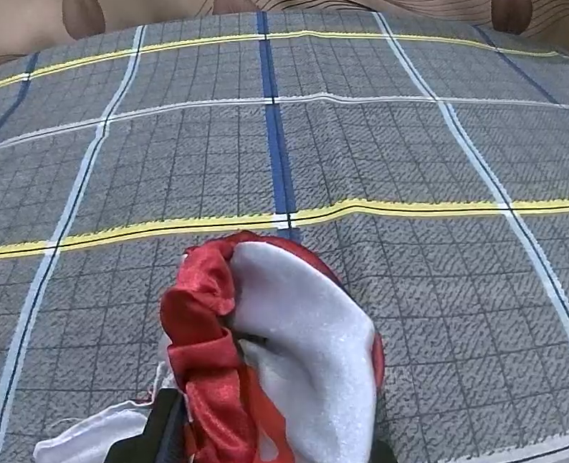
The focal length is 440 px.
Does the point at (359,61) sit beyond the 500mm mark from the camera? (yes/no)
No.
Which is at less depth: the point at (320,239) or the red-and-white cloth at (279,415)?
The red-and-white cloth at (279,415).
please estimate depth for the point at (148,428)
83mm.
Check if the point at (418,359) is closer to camera than the point at (330,290). (yes/no)
No.
